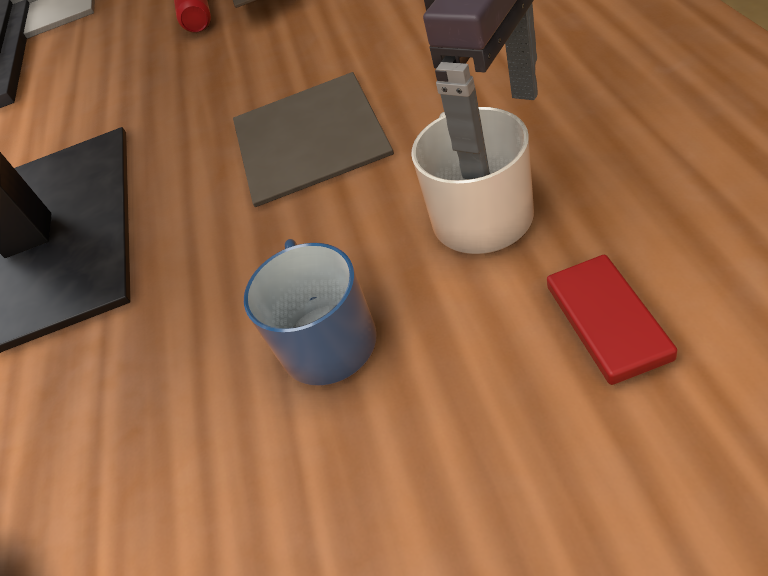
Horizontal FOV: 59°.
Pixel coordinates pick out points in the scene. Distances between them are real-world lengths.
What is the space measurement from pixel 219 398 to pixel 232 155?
38.1cm

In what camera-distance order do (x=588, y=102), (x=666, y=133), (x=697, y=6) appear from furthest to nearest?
(x=697, y=6) > (x=588, y=102) > (x=666, y=133)

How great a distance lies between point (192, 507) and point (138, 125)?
25.23 inches

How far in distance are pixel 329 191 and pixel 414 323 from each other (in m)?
0.235

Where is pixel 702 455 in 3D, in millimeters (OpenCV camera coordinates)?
(235, 123, 500)

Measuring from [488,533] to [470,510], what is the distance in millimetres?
22

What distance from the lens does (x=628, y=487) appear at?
498 mm

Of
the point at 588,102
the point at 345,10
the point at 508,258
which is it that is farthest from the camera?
the point at 345,10

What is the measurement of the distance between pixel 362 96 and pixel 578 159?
1.024 feet

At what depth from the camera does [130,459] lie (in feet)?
2.039

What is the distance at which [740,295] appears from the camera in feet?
1.897

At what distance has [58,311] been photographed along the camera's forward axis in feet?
2.495

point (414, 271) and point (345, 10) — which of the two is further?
point (345, 10)

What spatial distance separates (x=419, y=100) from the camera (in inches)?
34.45

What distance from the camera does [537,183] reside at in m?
0.725

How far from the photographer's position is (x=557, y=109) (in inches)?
31.35

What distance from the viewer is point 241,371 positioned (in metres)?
0.657

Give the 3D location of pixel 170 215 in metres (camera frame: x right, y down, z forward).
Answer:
(-0.266, -0.090, 0.845)

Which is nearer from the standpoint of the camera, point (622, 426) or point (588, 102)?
point (622, 426)

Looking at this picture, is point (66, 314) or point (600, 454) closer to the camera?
point (600, 454)

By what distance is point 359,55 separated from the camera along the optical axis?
98.3 centimetres

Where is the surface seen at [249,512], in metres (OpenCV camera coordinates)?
(-0.111, 0.185, 0.558)

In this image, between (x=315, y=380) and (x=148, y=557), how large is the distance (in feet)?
0.649
